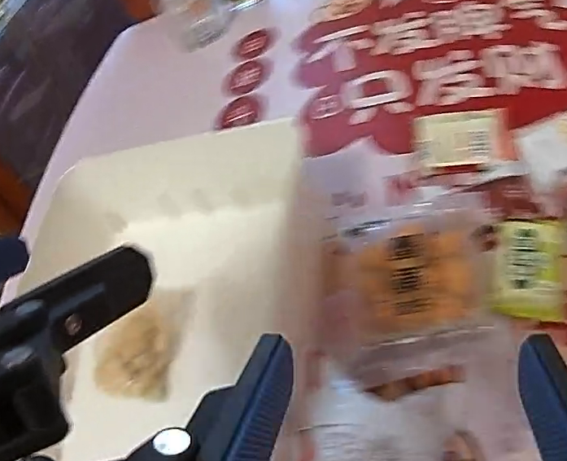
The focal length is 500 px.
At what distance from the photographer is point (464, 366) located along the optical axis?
0.286 metres

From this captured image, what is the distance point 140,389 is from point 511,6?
52.2 centimetres

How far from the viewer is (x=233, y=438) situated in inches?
3.34

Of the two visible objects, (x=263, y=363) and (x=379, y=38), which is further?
(x=379, y=38)

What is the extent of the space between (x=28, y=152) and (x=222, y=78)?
0.892 meters

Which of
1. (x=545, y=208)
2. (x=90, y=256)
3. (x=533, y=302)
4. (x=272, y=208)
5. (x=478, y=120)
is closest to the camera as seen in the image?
(x=533, y=302)

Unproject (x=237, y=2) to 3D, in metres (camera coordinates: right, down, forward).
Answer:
(-0.078, -0.319, 0.656)

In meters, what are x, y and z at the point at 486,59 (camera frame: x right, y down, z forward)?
(0.190, -0.167, 0.429)

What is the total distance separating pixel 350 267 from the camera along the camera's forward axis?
358 mm

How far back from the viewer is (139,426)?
13.80 inches

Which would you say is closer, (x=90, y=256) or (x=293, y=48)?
(x=90, y=256)

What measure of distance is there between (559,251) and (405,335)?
4.62 inches

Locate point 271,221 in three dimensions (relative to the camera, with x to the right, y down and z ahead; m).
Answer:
(-0.010, -0.008, 0.409)

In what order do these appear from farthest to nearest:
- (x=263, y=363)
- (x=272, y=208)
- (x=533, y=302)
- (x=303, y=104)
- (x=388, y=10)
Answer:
1. (x=388, y=10)
2. (x=303, y=104)
3. (x=272, y=208)
4. (x=533, y=302)
5. (x=263, y=363)

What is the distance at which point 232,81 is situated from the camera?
1.838ft

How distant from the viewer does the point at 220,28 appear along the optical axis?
64.0 cm

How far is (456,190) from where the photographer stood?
35.5cm

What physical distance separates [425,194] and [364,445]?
204 millimetres

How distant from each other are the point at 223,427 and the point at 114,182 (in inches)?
14.74

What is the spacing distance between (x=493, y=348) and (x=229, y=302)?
0.647ft

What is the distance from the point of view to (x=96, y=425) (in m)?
0.366

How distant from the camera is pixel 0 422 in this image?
0.083 m

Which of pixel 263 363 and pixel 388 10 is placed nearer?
pixel 263 363
